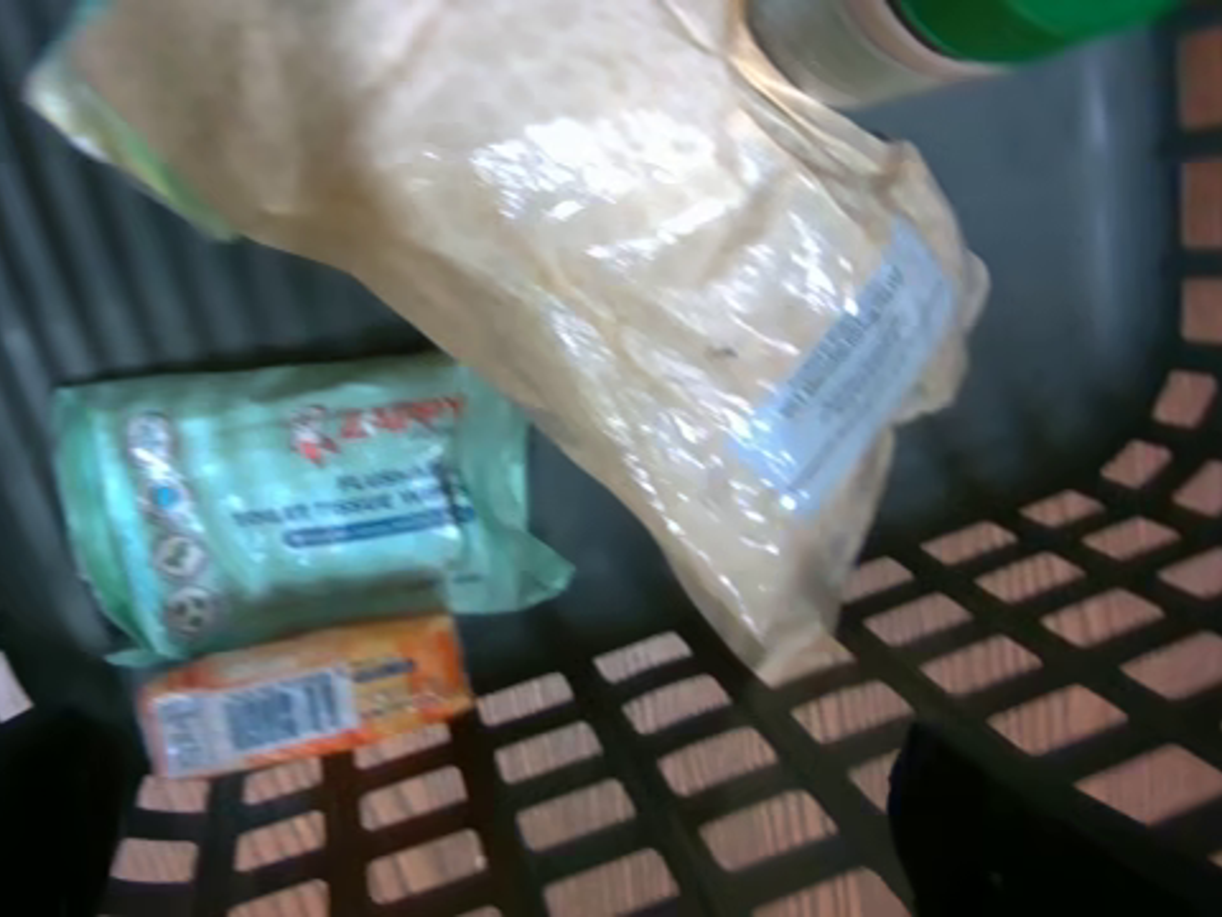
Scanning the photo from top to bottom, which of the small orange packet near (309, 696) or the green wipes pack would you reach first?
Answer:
the green wipes pack
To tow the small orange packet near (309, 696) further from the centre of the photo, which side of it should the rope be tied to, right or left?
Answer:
left
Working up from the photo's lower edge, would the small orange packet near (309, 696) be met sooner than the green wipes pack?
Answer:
yes
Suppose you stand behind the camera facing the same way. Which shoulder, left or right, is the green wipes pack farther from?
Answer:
right
